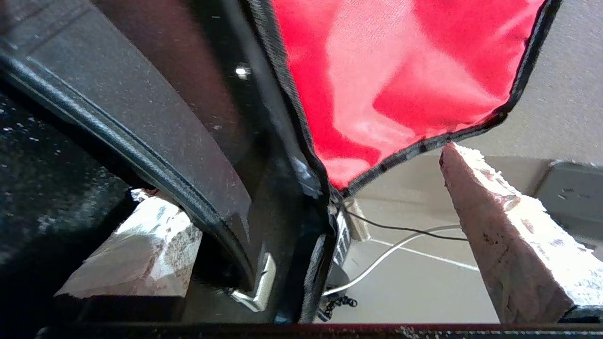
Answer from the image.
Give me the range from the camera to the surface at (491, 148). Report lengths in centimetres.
34.5 cm
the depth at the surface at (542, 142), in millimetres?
302 mm
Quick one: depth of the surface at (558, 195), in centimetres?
34.7 cm
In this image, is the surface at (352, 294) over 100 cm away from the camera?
no
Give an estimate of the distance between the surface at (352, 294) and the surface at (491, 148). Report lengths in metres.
0.451 m
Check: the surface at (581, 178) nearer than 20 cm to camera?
no
